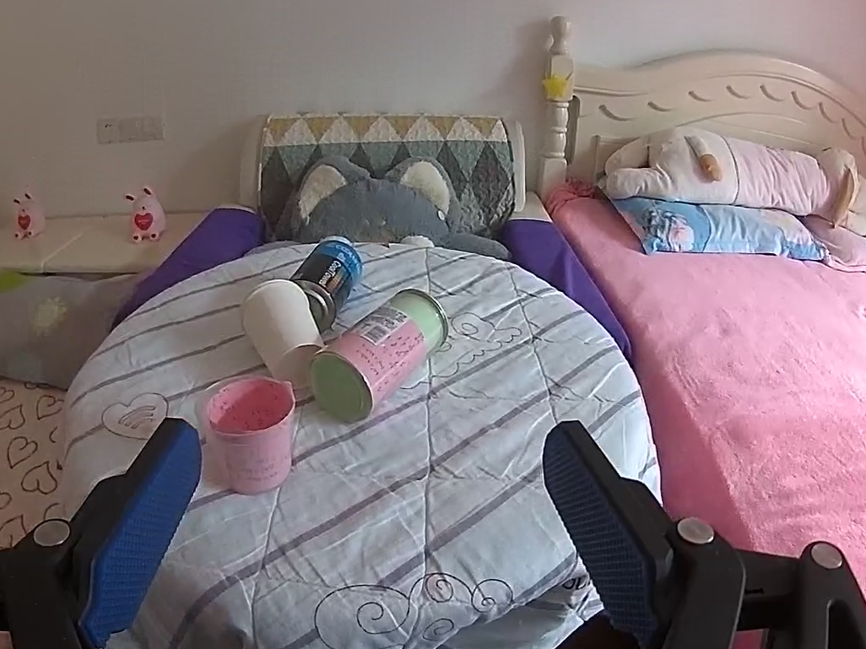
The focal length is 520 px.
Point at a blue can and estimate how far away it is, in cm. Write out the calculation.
Location: (334, 267)
Endpoints: (304, 261), (348, 296)
Apparent size = √((348 − 304)² + (296 − 261)²) = 56 px
True size ≈ 6.2 cm
Depth = focal length × true size / apparent size = 520 × 6.2 / 56 = 57.6 cm
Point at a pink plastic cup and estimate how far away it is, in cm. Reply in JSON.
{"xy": [245, 415], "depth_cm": 36.3}
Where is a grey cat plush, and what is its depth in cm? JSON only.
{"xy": [404, 206], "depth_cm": 120.7}
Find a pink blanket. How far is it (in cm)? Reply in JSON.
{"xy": [789, 412], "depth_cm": 58.6}
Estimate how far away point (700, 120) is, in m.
1.299
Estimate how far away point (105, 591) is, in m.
0.067
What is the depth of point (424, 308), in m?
0.483
